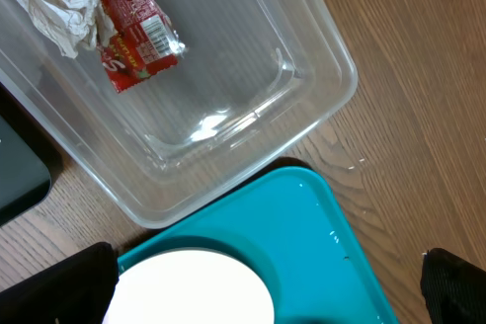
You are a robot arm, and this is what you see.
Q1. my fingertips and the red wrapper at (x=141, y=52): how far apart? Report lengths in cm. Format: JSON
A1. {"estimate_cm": 22.5}

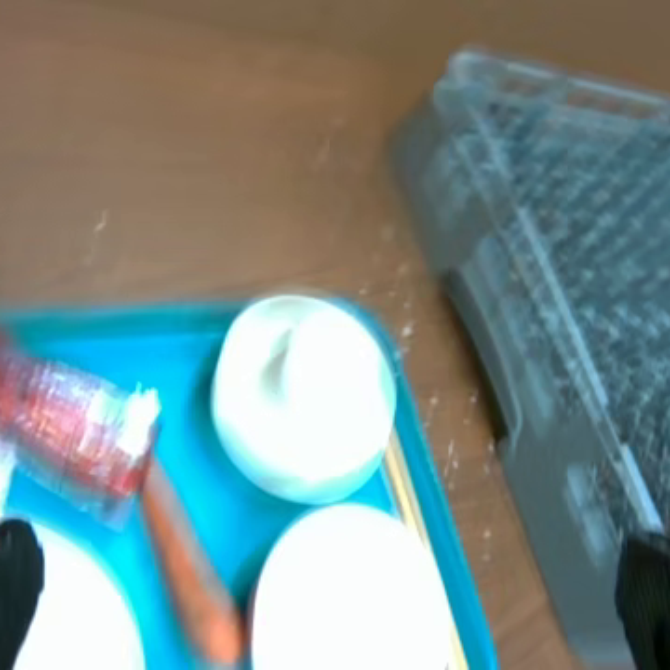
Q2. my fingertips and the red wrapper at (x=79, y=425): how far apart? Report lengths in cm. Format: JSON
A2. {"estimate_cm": 28.2}

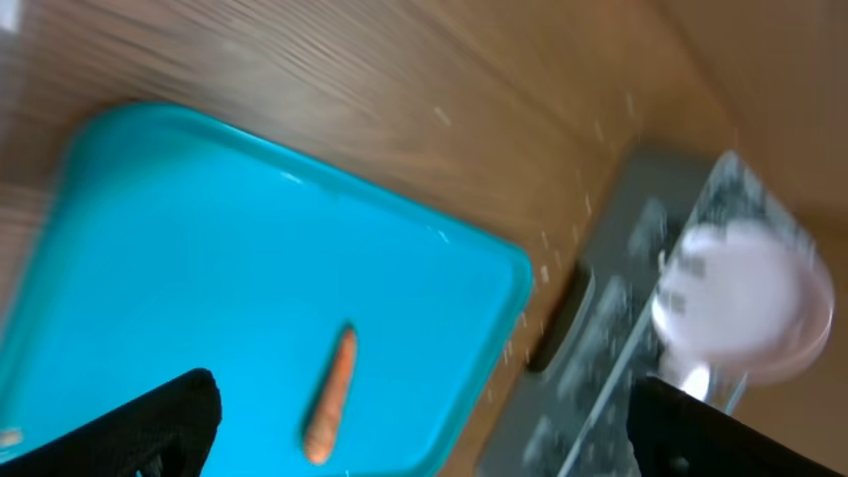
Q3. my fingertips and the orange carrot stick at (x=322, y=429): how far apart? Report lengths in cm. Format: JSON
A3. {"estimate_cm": 32.3}

